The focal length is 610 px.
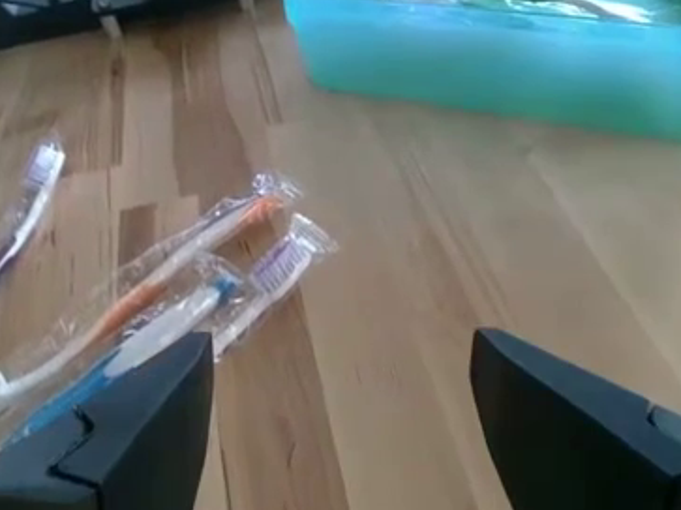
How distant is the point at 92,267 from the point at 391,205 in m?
0.156

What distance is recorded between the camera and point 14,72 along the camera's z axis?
43.4cm

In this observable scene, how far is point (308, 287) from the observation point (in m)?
0.285

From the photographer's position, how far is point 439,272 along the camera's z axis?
286mm

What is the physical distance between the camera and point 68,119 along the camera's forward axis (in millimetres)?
389

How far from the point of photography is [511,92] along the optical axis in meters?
0.342

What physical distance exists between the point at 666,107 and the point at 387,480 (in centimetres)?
23.4

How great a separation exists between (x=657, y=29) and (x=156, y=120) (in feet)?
0.916

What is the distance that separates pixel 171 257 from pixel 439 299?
130 mm

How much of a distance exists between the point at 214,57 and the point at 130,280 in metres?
0.203

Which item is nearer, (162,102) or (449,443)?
(449,443)

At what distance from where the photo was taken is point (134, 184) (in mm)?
342

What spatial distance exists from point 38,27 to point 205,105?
0.183 meters

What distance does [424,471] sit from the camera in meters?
0.226

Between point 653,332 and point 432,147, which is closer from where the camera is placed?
point 653,332

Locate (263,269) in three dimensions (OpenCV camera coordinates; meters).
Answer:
(-0.037, 0.007, 0.290)

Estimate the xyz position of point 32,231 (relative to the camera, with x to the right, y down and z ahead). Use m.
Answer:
(-0.169, -0.013, 0.322)

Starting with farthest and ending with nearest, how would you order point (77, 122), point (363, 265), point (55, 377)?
1. point (77, 122)
2. point (363, 265)
3. point (55, 377)

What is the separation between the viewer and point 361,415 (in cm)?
24.2

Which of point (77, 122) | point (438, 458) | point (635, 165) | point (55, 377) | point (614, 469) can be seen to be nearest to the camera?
point (614, 469)

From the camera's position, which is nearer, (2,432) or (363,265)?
(2,432)

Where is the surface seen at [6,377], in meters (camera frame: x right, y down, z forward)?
(-0.147, 0.054, 0.257)

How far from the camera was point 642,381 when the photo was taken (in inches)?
9.62
